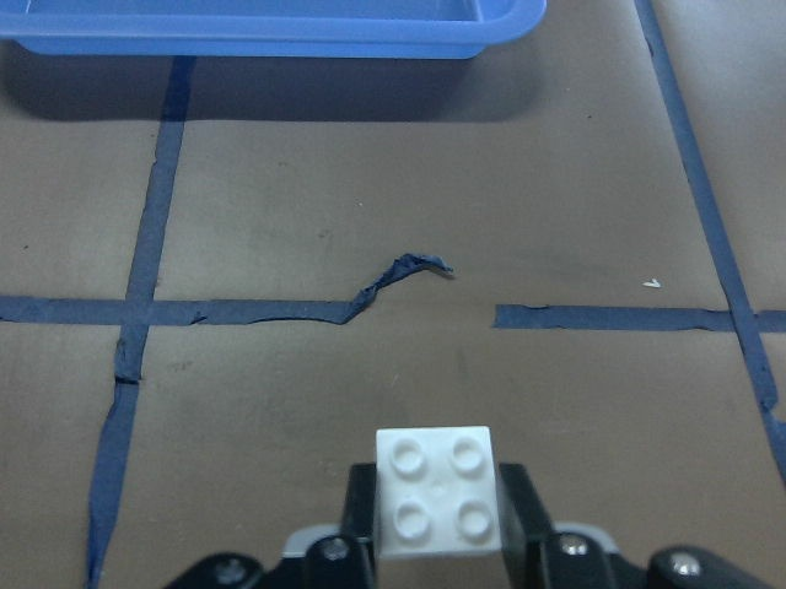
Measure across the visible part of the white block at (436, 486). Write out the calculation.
Physical size: about 3.2 cm
Edge pixels: (435, 429), (438, 554)
Size in pixels = sqrt((438 - 435)^2 + (554 - 429)^2) = 125 px
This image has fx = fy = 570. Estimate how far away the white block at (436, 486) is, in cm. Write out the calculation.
Distance from the camera = focal length * physical size / size in pixels = 570 * 3.2 / 125 = 14.6 cm
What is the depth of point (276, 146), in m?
0.251
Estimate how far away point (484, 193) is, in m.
0.251
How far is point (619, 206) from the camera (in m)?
0.254
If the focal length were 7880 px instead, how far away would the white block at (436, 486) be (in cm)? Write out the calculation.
Distance from the camera = focal length * physical size / size in pixels = 7880 * 3.2 / 125 = 201.7 cm
